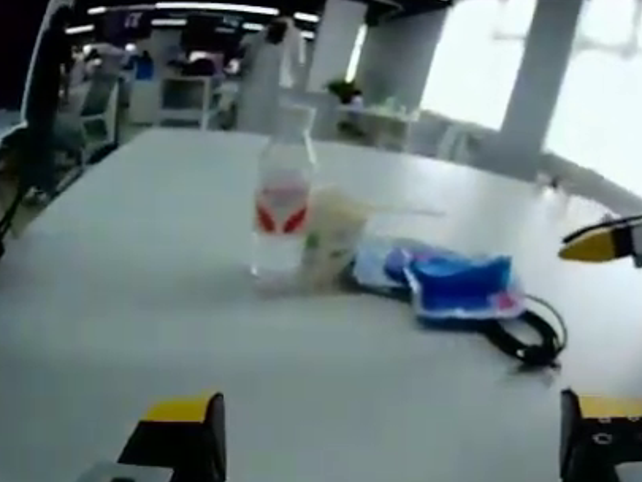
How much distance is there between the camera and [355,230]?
1.159 ft

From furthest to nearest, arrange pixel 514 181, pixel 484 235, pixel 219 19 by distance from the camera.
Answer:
pixel 219 19 → pixel 514 181 → pixel 484 235

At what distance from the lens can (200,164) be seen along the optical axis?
68.8 cm

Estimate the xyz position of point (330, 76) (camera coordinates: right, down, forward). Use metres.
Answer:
(0.067, -2.745, 5.207)

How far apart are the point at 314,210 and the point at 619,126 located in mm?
2702

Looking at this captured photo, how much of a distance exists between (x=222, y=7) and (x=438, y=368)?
239.75 inches

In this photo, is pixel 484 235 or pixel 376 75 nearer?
pixel 484 235

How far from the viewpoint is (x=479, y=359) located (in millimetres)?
286

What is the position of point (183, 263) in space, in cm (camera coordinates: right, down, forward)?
(-15.6, 2.4, 35.7)

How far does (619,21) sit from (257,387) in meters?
3.279

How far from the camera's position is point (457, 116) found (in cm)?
354.7

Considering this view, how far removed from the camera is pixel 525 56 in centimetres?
248.2

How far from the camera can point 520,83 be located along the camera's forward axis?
258.0 centimetres

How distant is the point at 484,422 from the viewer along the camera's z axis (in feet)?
0.708

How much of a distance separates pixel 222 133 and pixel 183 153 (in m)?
0.283

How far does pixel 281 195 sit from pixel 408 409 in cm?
20.6

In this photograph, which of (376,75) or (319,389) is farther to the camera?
(376,75)

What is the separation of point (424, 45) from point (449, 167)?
408.3 centimetres

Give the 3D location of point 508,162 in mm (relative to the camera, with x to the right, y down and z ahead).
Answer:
(1742, -769, 2785)

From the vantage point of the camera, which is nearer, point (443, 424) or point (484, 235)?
point (443, 424)

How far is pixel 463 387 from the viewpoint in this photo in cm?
25.1

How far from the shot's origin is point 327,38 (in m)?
4.922

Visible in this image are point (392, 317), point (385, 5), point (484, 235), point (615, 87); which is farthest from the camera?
point (385, 5)
